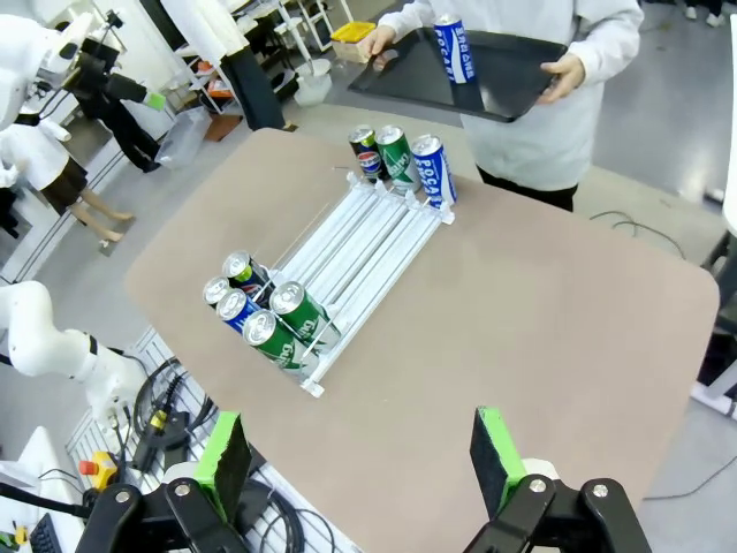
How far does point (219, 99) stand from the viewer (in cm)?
326.5

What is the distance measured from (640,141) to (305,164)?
180.5 cm

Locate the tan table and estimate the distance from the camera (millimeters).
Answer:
(553, 323), 549 millimeters

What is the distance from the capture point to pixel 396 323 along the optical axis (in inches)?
25.09

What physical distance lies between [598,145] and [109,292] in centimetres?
319.3

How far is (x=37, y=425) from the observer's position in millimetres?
2155

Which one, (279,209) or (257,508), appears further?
(279,209)

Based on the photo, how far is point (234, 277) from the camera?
635mm

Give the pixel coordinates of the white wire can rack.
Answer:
(370, 236)

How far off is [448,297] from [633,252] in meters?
0.304

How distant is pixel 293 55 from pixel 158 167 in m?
1.559

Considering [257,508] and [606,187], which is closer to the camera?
[257,508]

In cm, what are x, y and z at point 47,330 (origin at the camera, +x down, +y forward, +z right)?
(9.4, 68.7, -67.0)

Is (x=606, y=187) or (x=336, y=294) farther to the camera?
(x=606, y=187)

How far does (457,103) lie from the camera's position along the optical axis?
640 mm

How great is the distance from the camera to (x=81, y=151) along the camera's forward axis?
3370 millimetres

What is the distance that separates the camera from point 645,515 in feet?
3.289

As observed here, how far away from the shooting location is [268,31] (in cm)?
278.6

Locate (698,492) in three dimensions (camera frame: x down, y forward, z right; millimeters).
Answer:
(695, 955, 1104)
